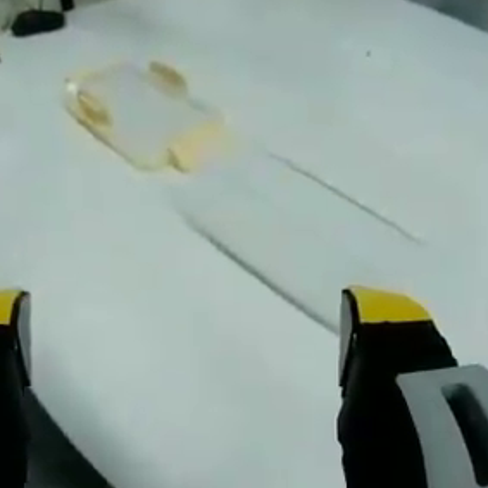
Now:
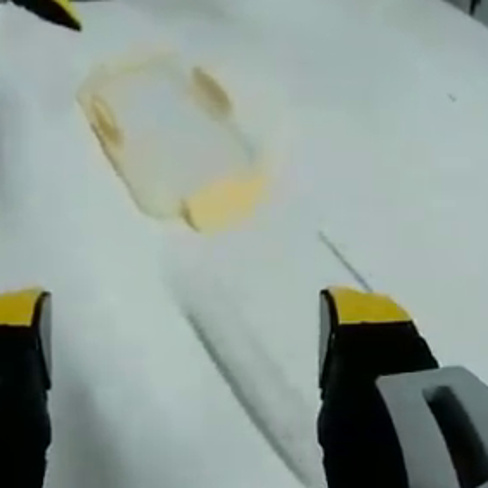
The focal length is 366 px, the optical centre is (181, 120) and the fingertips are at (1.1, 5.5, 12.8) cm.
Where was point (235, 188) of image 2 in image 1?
[207, 139]
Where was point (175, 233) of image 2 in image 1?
[167, 178]
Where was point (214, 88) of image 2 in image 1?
[169, 72]
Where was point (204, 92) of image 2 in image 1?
[160, 76]
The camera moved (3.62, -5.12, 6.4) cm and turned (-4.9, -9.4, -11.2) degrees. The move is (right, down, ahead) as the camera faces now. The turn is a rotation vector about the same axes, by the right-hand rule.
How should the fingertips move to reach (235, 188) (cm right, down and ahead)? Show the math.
In image 1: (207, 139)
Lens distortion: small
Without the rotation = (207, 139) rotated by (4.9, 9.4, 11.2) degrees = (267, 119)
Shift in y = 119 - 188 = -69 px
Pixels from centre = 119 - 120 = -1 px
Depth = (focal length * move down - pixels from centre * move ahead) / shift = (366 * (-5.12) - (-1) * 6.4) / (-69) = (-1873.92 - (-6.4)) / (-69) = -1867.52 / (-69) = 27.1 cm
Right of the camera = (x - centre x) * depth / focal length = (235 - 181) * 27.1 / 366 = 4.0 cm
Down from the camera = (y - centre y) * depth / focal length = (188 - 120) * 27.1 / 366 = 5.0 cm
Offset = (right, down, depth) - fingertips = (4.0, 5.0, 27.1) - (1.1, 5.5, 12.8) = (2.9, -0.5, 14.3) cm
Would the fingertips close on that exact spot? no
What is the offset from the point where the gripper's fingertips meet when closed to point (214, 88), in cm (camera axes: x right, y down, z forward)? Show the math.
In image 1: (169, 72)
Lens distortion: small
Without the rotation = (169, 72) rotated by (4.9, 9.4, 11.2) degrees = (242, 44)
Shift in y = 44 - 88 = -44 px
Pixels from centre = 44 - 120 = -76 px
Depth = (focal length * move down - pixels from centre * move ahead) / shift = (366 * (-5.12) - (-76) * 6.4) / (-44) = (-1873.92 - (-486.4)) / (-44) = -1387.52 / (-44) = 31.5 cm
Right of the camera = (x - centre x) * depth / focal length = (214 - 181) * 31.5 / 366 = 2.8 cm
Down from the camera = (y - centre y) * depth / focal length = (88 - 120) * 31.5 / 366 = -2.8 cm
Offset = (right, down, depth) - fingertips = (2.8, -2.8, 31.5) - (1.1, 5.5, 12.8) = (1.7, -8.3, 18.7) cm
Would the fingertips close on that exact spot? no
